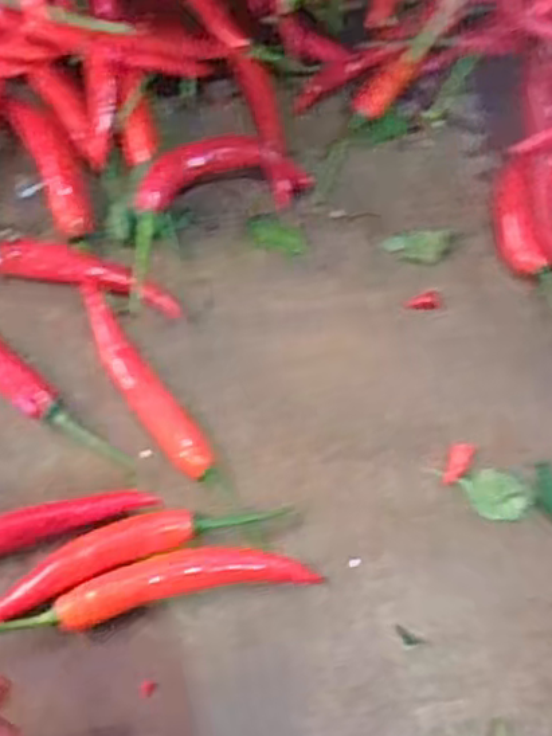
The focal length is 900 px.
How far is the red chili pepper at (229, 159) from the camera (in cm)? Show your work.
Edges: (136, 190), (313, 181)
Actual span ~ 10.0 cm
Apparent span = sqrt((313 - 136)**2 + (190 - 181)**2) = 177 px
Depth = focal length * actual span / apparent span = 900 * 10.0 / 177 = 50.8 cm
